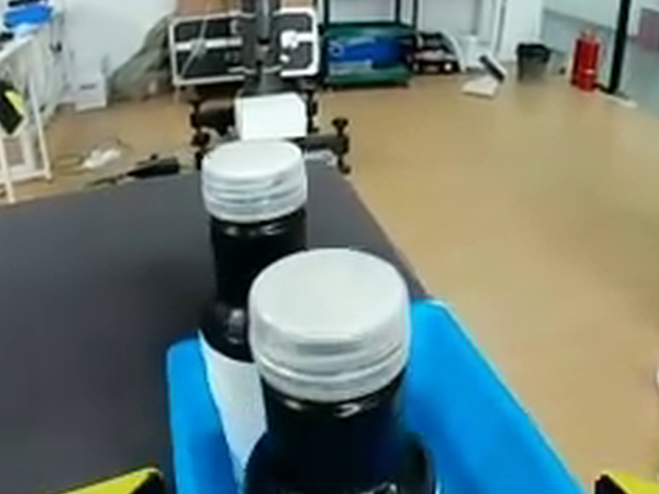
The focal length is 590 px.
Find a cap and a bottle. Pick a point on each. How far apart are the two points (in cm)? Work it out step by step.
Cap: pixel (330, 333), depth ≈ 13.3 cm
Bottle: pixel (342, 487), depth ≈ 15.8 cm
Gap across the image ≈ 4.6 cm
Depth gap = 15.8 - 13.3 = 2.5 cm
Straight-line distance = sqrt(gap across the image^2 + depth gap^2) = sqrt(4.6^2 + 2.5^2) = 5.2 cm
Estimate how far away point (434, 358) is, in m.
0.367
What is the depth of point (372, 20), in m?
3.970
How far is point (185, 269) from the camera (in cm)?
51.8
